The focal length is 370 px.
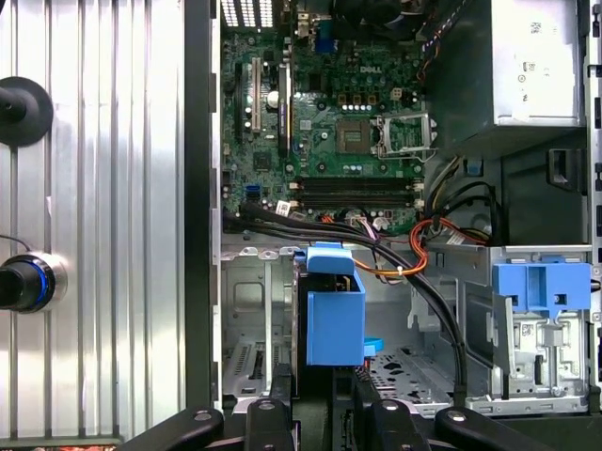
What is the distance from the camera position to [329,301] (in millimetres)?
128

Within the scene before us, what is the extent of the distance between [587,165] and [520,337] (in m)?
0.158

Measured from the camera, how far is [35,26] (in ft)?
1.473

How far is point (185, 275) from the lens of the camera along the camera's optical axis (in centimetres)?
28.4

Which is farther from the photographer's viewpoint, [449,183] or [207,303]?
[449,183]

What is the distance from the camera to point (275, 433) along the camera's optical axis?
3.50 inches

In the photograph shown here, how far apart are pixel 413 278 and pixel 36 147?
464 mm

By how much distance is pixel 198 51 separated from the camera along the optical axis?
0.287m

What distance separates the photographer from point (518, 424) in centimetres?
30.6

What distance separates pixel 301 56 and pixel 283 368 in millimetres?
405

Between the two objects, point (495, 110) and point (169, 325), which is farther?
point (169, 325)

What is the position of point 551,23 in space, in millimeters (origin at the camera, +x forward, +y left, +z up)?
(321, -219, 181)

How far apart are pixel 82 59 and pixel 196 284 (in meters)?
0.356

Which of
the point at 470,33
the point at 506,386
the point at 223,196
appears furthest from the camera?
the point at 223,196

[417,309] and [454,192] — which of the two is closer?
[417,309]

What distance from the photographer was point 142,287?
0.451 m

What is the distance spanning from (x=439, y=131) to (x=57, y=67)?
1.525ft

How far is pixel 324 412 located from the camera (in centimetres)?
13.4

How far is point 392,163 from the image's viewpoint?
454mm

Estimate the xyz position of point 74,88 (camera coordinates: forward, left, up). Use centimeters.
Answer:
(45.0, 27.7, 17.3)

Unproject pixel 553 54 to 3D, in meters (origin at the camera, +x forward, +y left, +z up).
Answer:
(0.320, -0.220, 0.153)

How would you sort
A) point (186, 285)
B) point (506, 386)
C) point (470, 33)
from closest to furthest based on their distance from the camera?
point (186, 285)
point (506, 386)
point (470, 33)

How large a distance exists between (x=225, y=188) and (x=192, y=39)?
179 mm
